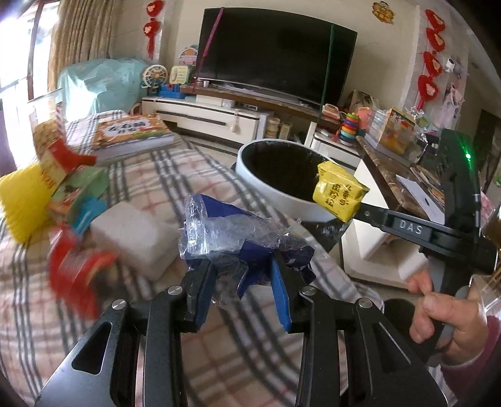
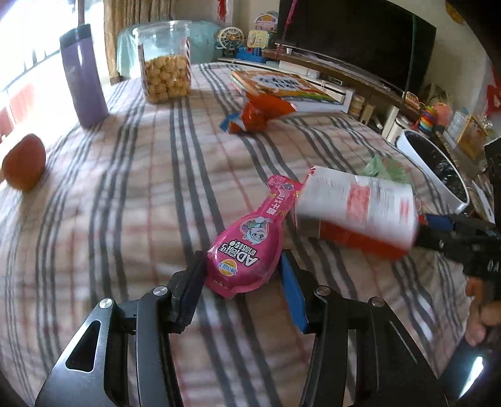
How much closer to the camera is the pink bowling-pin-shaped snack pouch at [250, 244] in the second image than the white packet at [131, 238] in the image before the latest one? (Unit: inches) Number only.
1.1
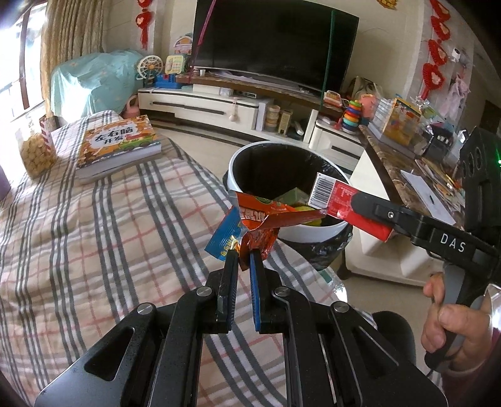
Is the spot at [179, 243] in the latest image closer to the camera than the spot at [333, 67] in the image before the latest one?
Yes.
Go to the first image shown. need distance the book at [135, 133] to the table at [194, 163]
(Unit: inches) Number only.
6.2
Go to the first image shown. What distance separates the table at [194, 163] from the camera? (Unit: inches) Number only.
11.1
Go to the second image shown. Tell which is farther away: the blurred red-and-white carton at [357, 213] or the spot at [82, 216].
spot at [82, 216]
